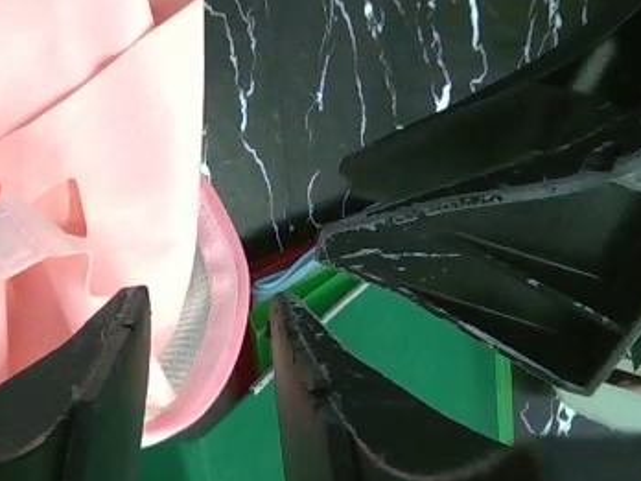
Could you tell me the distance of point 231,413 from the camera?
0.807 ft

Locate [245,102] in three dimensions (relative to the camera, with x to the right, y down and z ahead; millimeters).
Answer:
(-34, -63, 325)

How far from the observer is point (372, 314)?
1.118 feet

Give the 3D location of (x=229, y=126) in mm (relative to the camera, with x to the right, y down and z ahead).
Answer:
(-41, -52, 321)

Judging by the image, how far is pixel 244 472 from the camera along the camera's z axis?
0.256m

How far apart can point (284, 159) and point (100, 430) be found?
0.275m

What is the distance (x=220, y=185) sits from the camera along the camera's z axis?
0.323 m

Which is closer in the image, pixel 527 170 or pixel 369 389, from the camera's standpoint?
pixel 369 389

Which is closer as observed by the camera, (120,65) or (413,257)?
(120,65)

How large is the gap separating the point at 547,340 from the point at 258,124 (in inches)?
6.97

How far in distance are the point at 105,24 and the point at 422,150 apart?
10.7cm

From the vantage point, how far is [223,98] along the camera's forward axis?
0.316 m

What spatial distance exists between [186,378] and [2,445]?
0.145 metres

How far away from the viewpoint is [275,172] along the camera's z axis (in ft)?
1.130

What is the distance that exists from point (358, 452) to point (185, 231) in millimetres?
148

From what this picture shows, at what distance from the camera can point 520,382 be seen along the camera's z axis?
0.545 metres

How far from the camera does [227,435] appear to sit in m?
0.245

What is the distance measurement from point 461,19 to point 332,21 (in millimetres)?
108

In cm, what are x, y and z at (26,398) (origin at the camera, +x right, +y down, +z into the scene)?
(-3.6, 1.9, 8.4)

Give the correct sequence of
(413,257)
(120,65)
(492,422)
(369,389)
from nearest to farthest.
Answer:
1. (369,389)
2. (120,65)
3. (413,257)
4. (492,422)

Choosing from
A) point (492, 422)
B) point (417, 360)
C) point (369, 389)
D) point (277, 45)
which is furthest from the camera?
point (492, 422)

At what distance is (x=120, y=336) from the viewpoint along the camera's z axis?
10.9 centimetres
